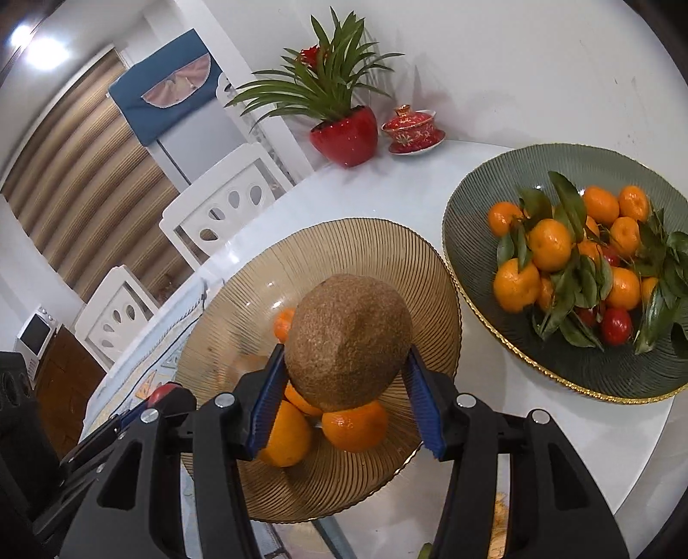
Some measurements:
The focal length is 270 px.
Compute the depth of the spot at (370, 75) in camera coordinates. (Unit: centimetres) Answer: It's 47.5 centimetres away.
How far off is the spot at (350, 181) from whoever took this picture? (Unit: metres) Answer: Close to 0.516 metres.
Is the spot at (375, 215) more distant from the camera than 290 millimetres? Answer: Yes
